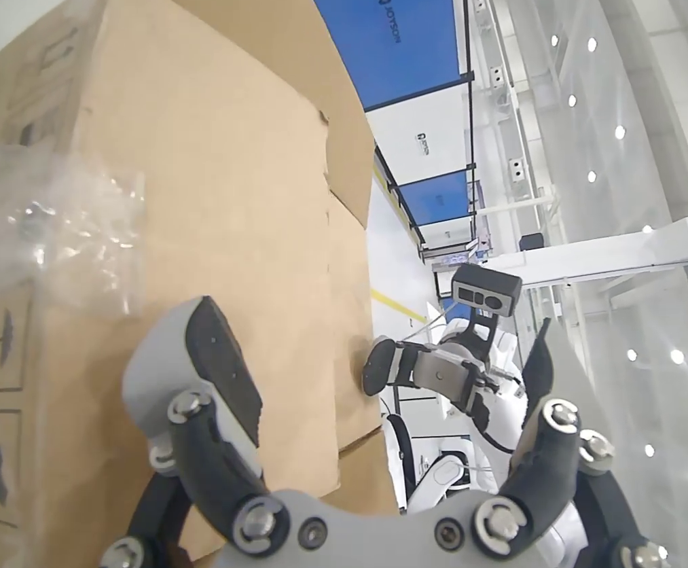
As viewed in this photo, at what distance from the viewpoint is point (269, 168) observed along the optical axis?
0.22 m

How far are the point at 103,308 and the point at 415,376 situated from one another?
0.945 ft

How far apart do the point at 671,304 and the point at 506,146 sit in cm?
459.7

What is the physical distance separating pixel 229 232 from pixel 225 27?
0.388 feet

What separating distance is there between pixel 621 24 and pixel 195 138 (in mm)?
8488

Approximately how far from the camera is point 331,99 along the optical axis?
311mm

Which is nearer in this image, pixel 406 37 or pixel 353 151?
pixel 353 151

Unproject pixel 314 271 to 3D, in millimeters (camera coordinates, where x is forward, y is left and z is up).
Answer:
(254, 22, 9)

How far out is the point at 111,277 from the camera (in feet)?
0.39

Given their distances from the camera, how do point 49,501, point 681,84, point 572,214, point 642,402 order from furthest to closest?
point 572,214 → point 642,402 → point 681,84 → point 49,501

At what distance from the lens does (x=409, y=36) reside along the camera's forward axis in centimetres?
229.7

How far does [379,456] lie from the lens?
0.32 metres

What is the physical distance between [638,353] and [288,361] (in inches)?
330.06

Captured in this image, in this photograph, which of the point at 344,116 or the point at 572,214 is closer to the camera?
the point at 344,116

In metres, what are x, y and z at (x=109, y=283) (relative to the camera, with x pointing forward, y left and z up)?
(0.118, 0.081, 0.000)

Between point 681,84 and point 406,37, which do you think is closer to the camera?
point 406,37

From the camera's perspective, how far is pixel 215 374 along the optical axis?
0.09 m

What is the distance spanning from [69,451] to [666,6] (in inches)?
341.71

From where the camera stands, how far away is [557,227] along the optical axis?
688.4 centimetres

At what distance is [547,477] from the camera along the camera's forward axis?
0.06m

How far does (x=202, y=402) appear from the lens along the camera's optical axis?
79mm

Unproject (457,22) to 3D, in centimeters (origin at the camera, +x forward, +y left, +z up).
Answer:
(219.4, -77.0, 181.1)

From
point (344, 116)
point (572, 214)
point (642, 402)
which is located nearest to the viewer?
point (344, 116)
